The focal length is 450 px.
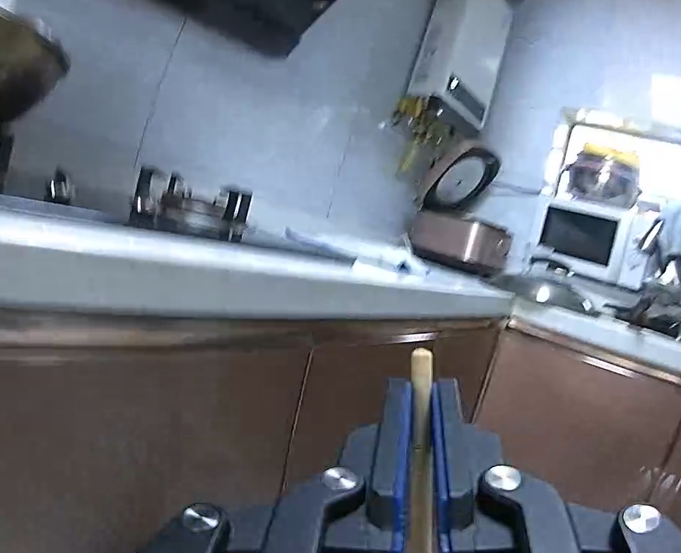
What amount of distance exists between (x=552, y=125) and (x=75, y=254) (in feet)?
5.24

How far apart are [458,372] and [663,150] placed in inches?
45.86

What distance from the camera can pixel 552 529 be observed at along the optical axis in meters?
0.06

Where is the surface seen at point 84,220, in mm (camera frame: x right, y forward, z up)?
(-234, 358, 48)

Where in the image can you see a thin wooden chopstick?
[420, 519]

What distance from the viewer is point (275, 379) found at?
465mm

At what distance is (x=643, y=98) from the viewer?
123.5 centimetres

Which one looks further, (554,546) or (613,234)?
(613,234)

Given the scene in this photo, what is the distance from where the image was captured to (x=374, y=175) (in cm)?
136.3

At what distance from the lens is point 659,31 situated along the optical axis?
3.868 ft

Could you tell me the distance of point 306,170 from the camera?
3.824ft

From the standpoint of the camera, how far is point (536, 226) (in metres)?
1.43

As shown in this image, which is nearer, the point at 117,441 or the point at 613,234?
the point at 117,441

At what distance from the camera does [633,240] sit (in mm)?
1182

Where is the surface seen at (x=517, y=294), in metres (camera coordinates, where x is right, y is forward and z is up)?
(0.398, 0.961, -0.042)

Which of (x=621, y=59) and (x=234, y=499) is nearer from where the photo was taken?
(x=234, y=499)

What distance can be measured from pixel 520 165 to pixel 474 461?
160.4 cm

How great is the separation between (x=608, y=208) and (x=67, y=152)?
1.49 metres
